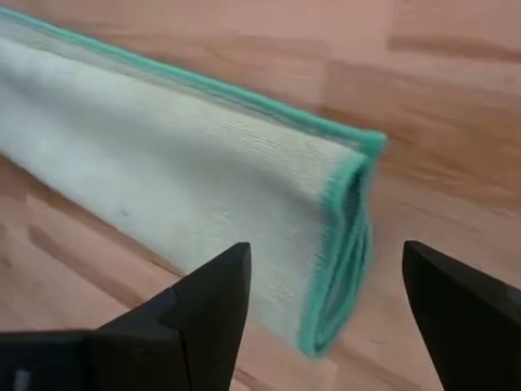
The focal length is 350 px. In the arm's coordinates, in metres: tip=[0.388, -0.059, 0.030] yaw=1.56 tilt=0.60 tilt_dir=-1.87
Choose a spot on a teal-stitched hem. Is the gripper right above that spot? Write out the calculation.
Teal-stitched hem: at (347, 240)
Spot straight below the gripper: (375, 229)
Gap right in the image ~ -0.009 m
Gap up in the image ~ -0.005 m
Image right, in the arm's axes = (cos(yaw), sin(yaw)) = (cos(1.56), sin(1.56)) = (0.011, 1.000)
Image up, in the arm's axes = (-sin(yaw), cos(yaw)) = (-1.000, 0.011)
Move = gap right * image right + gap up * image up = -0.009 * (0.011, 1.000) + (-0.005) * (-1.000, 0.011) = (0.005, -0.009) m
New position = tip + move = (0.388, -0.059) + (0.005, -0.009) = (0.393, -0.068) m
Distance to move = sqrt(0.005**2 + (-0.009)**2) = 0.010 m
Lined up (within 0.02 m)? 0.010 < 0.02, so yes
